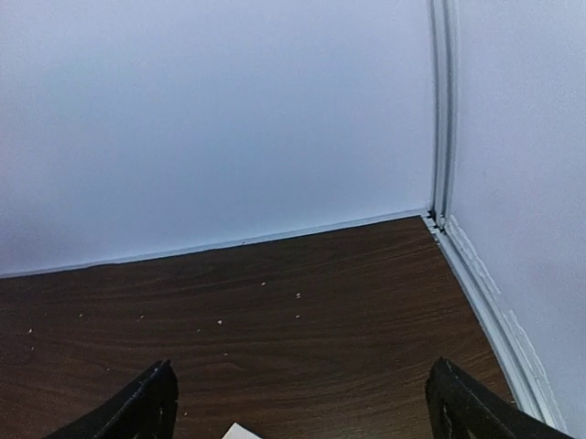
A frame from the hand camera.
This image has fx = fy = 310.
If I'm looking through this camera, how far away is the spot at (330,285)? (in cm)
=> 42.0 cm
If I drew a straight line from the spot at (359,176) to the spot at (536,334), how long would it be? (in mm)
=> 358 mm
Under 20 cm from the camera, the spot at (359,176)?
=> Nope
